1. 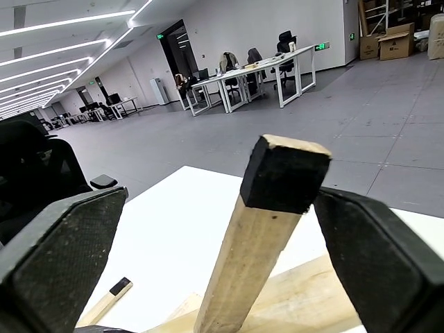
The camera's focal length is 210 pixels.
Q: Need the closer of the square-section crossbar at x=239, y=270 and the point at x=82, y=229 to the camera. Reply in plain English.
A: The point at x=82, y=229 is the nearer one.
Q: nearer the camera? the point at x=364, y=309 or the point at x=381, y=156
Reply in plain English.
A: I'd say the point at x=364, y=309.
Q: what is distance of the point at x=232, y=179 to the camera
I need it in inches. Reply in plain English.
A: 23.5 inches.
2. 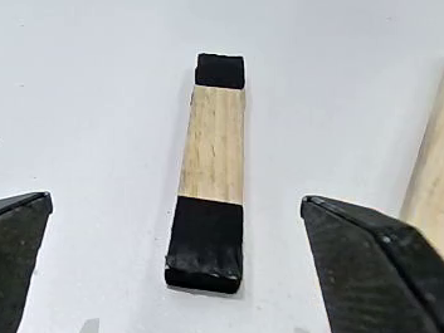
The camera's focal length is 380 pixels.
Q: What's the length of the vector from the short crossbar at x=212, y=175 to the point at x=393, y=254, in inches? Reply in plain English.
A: The distance is about 3.9 inches.
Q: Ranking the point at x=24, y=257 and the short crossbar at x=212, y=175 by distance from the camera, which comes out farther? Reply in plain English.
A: The short crossbar at x=212, y=175 is further away.
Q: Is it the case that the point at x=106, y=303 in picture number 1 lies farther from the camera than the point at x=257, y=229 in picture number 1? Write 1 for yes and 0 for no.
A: 1
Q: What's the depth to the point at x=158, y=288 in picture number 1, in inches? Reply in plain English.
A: It's 14.5 inches away.
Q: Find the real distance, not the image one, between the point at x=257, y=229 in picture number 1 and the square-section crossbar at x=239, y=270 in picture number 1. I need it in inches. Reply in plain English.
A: Roughly 1.0 inches.
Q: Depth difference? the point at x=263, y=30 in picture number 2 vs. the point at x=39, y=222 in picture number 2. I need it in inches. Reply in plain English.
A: The gap is 7.1 inches.
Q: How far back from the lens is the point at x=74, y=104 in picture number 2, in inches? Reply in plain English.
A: It's roughly 7.9 inches from the lens.
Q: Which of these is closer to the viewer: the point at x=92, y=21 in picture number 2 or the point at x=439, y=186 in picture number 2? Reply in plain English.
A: The point at x=439, y=186 in picture number 2 is in front.
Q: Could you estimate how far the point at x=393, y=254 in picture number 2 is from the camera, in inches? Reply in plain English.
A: The camera is 2.6 inches from the point at x=393, y=254 in picture number 2.
